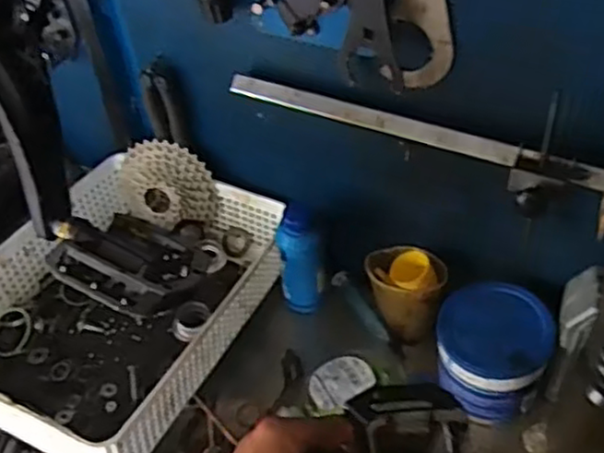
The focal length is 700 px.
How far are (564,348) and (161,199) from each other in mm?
456

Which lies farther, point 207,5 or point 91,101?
point 91,101

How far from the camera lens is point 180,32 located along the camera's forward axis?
2.299 ft

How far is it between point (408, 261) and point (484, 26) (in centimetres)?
25.1

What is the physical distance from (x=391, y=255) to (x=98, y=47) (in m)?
0.385

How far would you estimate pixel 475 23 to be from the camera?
1.767 ft

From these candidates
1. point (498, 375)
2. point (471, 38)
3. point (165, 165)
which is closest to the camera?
point (471, 38)

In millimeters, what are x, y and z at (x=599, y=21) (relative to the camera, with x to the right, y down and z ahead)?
(215, -148, 497)

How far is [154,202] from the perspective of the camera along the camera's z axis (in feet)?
2.649

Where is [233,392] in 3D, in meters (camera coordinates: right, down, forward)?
(-0.071, 0.173, 0.740)

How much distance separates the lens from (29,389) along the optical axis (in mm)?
684

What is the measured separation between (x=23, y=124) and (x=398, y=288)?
15.26 inches

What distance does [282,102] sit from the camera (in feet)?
2.131

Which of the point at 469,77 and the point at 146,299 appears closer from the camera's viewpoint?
the point at 146,299

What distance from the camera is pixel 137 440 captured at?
2.002 feet

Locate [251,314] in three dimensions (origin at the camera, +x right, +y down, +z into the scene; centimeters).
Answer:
(-5.4, 9.3, 75.0)

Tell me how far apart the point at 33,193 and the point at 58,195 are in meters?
0.028

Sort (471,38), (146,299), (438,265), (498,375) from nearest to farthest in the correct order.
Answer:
(146,299) → (471,38) → (498,375) → (438,265)

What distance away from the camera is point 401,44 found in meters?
0.576

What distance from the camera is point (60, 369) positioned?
70.4 centimetres

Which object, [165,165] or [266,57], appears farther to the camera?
[165,165]

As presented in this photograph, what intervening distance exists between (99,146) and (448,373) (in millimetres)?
513

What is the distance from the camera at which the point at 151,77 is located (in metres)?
0.733
